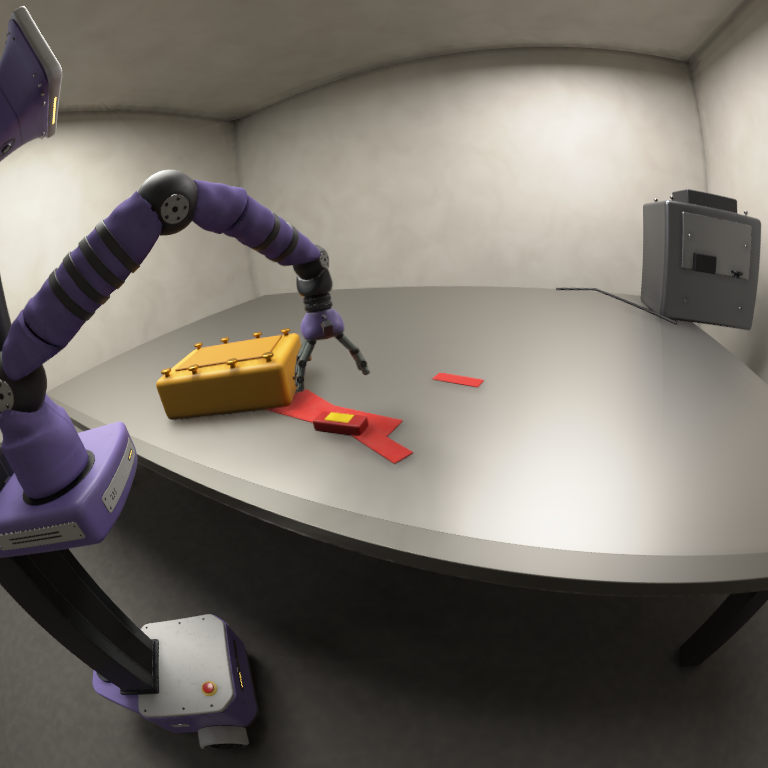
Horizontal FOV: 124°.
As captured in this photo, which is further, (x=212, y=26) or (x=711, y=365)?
(x=212, y=26)

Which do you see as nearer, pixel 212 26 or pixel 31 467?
pixel 31 467

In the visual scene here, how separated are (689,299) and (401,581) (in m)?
1.85

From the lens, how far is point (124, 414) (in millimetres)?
991

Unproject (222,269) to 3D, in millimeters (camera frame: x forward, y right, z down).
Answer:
(3375, -1716, -1217)

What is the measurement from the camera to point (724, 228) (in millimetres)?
1023

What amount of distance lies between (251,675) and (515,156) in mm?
3454

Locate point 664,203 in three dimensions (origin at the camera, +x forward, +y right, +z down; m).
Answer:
(1.157, 1.330, -0.856)

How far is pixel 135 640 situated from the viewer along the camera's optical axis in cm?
60.5

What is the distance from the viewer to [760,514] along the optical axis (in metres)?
0.34

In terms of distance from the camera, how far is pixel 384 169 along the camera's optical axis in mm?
2760

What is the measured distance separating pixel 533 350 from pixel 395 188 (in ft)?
7.74

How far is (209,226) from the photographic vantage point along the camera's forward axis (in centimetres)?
44.9

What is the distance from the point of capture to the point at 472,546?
43.8 centimetres

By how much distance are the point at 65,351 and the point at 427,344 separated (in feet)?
8.73

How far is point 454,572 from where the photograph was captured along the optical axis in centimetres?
42.7

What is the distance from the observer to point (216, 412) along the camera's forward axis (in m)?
0.91

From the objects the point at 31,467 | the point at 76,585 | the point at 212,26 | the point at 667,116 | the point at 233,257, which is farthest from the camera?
the point at 233,257

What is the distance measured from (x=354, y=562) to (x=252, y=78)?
3.59m

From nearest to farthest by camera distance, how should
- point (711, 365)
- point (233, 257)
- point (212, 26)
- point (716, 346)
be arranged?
1. point (711, 365)
2. point (716, 346)
3. point (212, 26)
4. point (233, 257)

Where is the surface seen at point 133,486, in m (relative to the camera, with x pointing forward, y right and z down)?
(1.790, -1.581, 0.647)

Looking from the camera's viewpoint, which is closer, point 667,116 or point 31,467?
point 31,467

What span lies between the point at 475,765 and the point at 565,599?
659 mm
